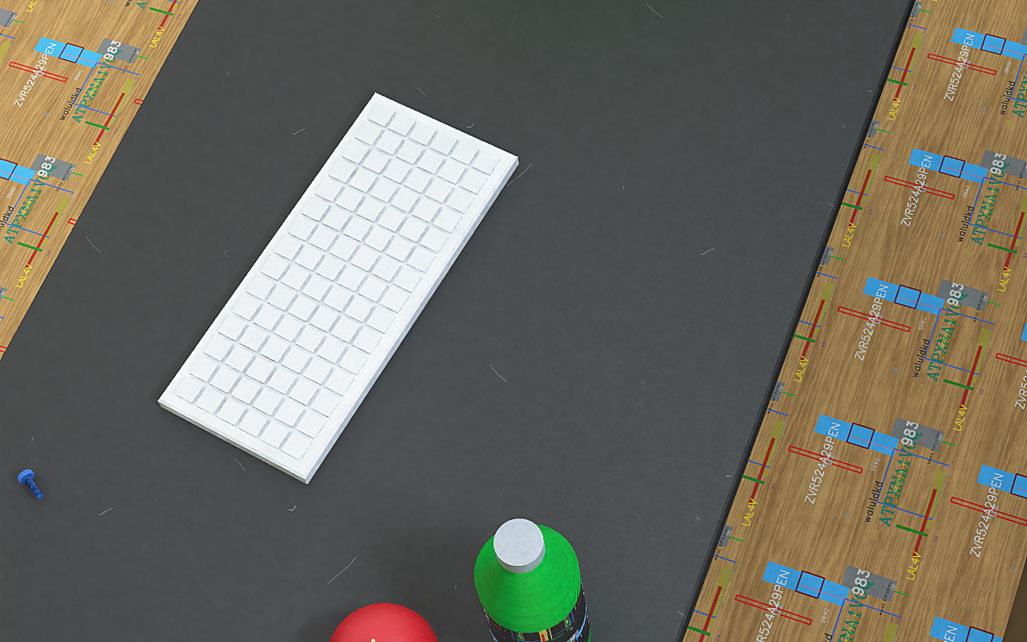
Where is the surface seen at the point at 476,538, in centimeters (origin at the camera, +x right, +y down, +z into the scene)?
(-2.6, 15.2, 134.6)

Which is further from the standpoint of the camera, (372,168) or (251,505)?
(372,168)

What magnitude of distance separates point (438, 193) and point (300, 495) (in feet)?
0.836

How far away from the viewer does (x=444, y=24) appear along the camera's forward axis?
5.078 feet

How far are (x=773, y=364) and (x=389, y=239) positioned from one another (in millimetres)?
300

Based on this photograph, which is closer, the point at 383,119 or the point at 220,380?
the point at 220,380

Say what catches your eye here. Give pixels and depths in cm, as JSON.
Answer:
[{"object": "bottle", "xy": [531, 586], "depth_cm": 116.6}]

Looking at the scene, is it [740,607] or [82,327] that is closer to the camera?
[82,327]

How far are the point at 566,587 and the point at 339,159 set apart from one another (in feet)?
1.461

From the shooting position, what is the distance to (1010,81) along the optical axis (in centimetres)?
228.5

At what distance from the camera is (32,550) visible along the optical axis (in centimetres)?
137.3

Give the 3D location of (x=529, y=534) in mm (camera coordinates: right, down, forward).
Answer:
(10, 127, 1150)

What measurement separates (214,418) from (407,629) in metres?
0.241

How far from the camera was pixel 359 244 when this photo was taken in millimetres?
1446

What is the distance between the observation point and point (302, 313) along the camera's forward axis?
1.420m

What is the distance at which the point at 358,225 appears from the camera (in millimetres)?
1450

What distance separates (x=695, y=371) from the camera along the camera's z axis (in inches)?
54.65

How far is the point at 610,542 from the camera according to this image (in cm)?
133.5
